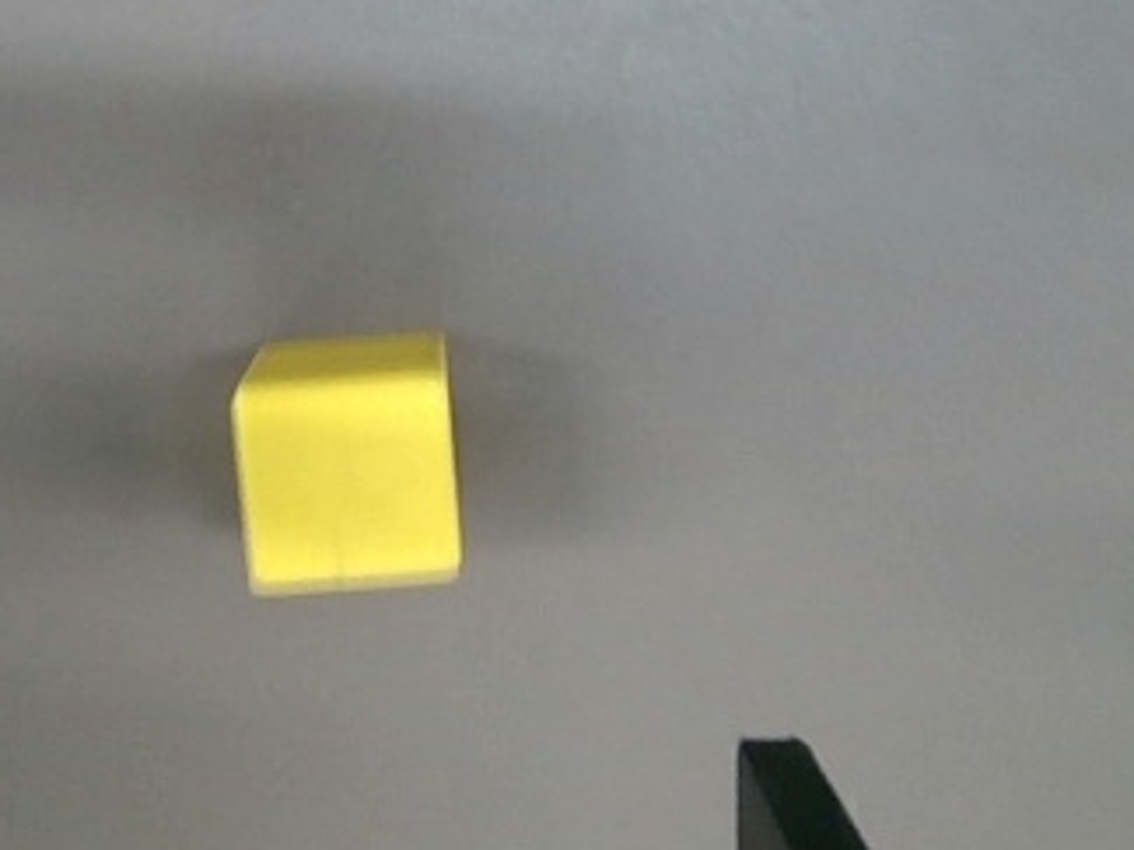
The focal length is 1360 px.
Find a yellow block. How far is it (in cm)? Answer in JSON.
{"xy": [337, 418], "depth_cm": 30.2}
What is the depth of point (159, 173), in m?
0.348
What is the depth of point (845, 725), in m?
0.369
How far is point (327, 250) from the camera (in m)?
0.351
